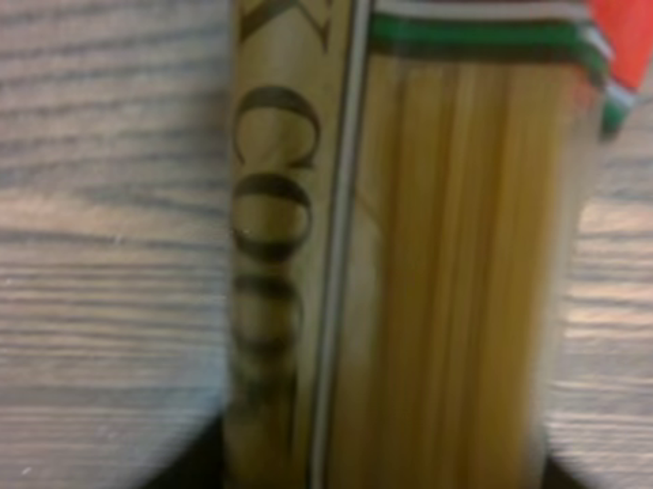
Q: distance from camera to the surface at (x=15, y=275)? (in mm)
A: 135 mm
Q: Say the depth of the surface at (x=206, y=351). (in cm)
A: 14.6 cm
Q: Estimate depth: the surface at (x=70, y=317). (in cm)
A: 14.2 cm
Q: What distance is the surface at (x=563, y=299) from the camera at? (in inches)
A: 5.1 in
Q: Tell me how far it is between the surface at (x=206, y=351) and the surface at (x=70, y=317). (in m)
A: 0.043 m
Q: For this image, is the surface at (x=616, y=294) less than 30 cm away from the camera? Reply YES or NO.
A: YES
